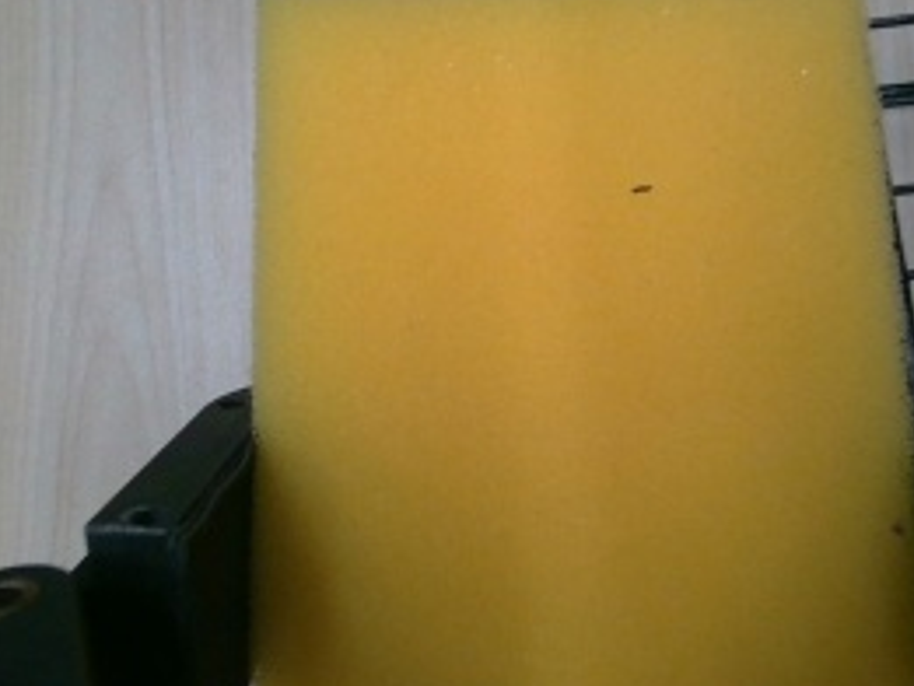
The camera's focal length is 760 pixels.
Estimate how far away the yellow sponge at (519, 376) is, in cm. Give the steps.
Physical size ≈ 6.6 cm
Endpoints: (257, 376), (901, 376)
Apparent size = 901 - 257 = 644 px
Depth = focal length · physical size / apparent size = 760 · 6.6 / 644 = 7.8 cm
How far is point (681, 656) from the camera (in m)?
0.07
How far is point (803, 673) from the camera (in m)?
0.07
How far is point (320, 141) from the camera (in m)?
0.08
